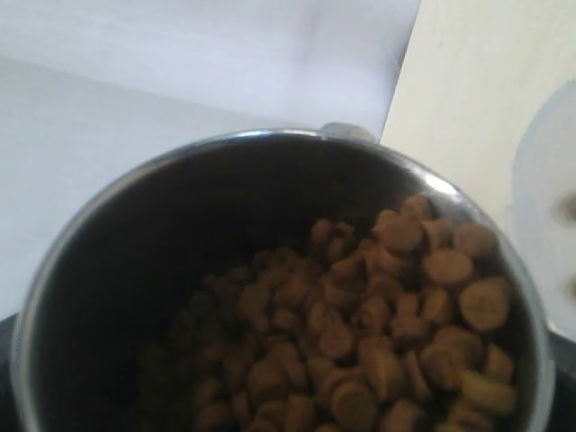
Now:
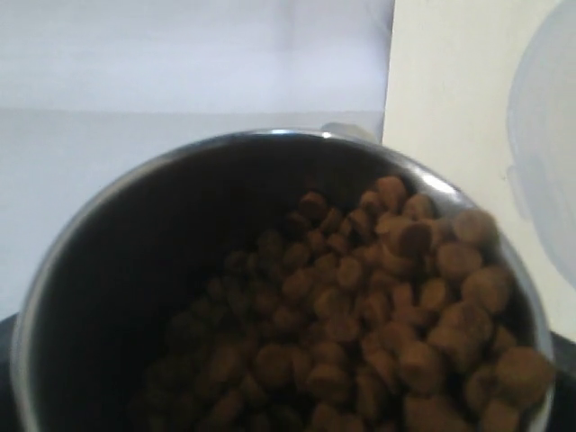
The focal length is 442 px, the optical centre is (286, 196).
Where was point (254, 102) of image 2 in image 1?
[263, 104]
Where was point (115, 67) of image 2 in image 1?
[140, 43]
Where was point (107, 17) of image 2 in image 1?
out of view
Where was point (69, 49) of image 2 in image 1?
[99, 17]
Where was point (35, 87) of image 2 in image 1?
[58, 46]
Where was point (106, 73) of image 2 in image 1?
[130, 47]
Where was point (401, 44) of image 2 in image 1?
[409, 80]
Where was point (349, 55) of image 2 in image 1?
[360, 80]
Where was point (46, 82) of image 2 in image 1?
[70, 43]
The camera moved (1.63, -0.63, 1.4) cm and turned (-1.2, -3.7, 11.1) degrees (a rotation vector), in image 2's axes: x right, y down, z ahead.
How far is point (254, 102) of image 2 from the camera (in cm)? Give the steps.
Match in image 1: (263, 104)
Lens distortion: small
Without the rotation = (263, 104) rotated by (1.2, 3.7, -11.1) degrees = (273, 98)
Shift in x = 273 - 254 = 19 px
Pixels from centre = 273 - 286 = -13 px
Depth = (focal length · move right - pixels from centre · move ahead) / shift = (442 · 1.63 - (-13) · 1.4) / 19 = (720.46 - (-18.2)) / 19 = 738.66 / 19 = 38.9 cm
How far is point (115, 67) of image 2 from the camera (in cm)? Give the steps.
Match in image 1: (140, 43)
Lens distortion: small
Without the rotation = (140, 43) rotated by (1.2, 3.7, -11.1) degrees = (143, 64)
Shift in x = 143 - 115 = 28 px
Pixels from centre = 143 - 286 = -143 px
Depth = (focal length · move right - pixels from centre · move ahead) / shift = (442 · 1.63 - (-143) · 1.4) / 28 = (720.46 - (-200.2)) / 28 = 920.66 / 28 = 32.9 cm
